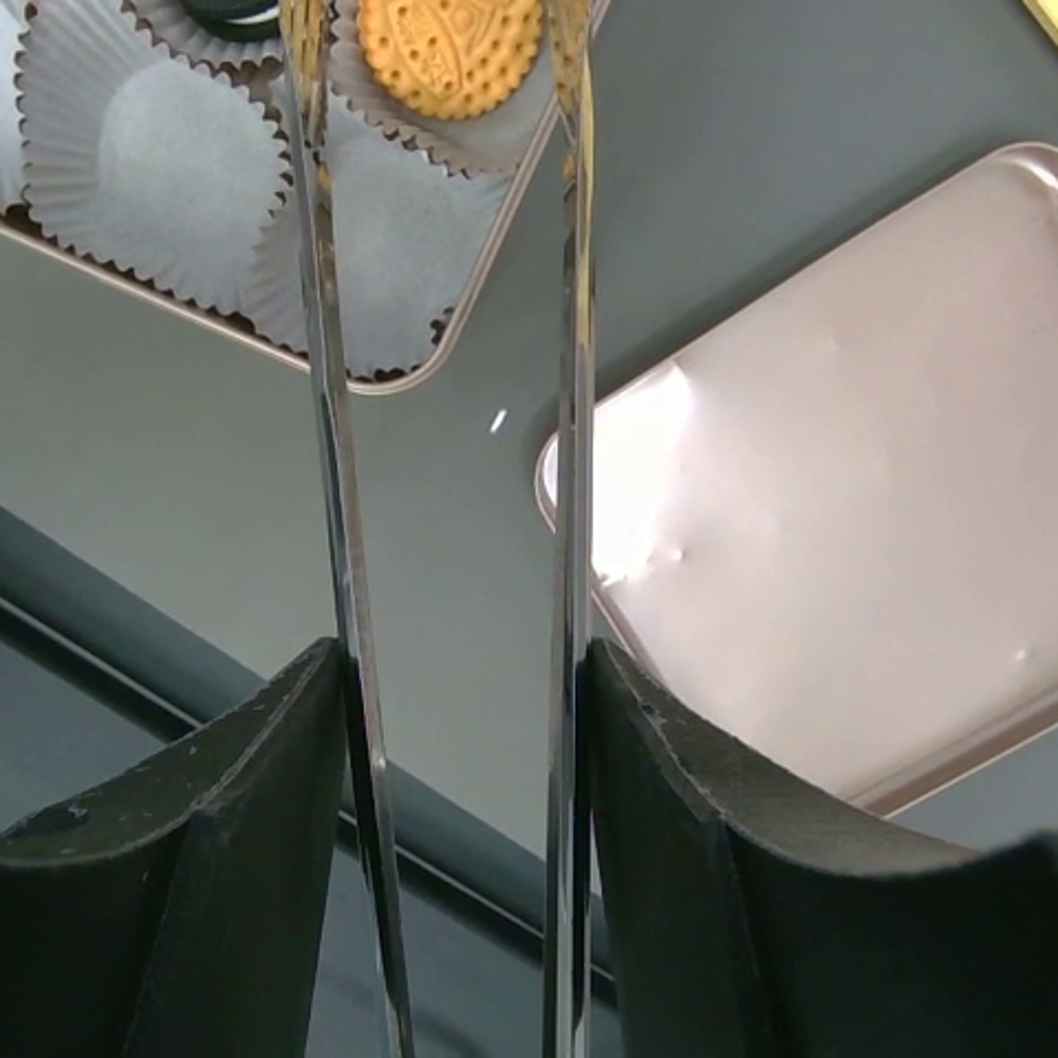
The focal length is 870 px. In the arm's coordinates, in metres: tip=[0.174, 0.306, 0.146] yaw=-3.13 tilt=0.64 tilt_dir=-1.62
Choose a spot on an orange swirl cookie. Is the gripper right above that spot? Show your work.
Orange swirl cookie: pixel (450, 56)
Spot straight below the gripper: (452, 498)
Gap right in the picture ≈ -0.001 m
Gap up in the picture ≈ 0.123 m
Picture right, in the arm's axes = (cos(yaw), sin(yaw)) = (cos(-3.13), sin(-3.13)) = (-1.000, -0.012)
Picture up, in the arm's axes = (-sin(yaw), cos(yaw)) = (0.012, -1.000)
Move = gap right × picture right + gap up × picture up = -0.001 × (-1.000, -0.012) + 0.123 × (0.012, -1.000) = (0.002, -0.123) m
Target = tip + move = (0.174, 0.306) + (0.002, -0.123) = (0.176, 0.183) m
Distance to move = √(0.002² + (-0.123)²) = 0.123 m
Lined up (within 0.02 m)? 0.123 ≥ 0.02, so no
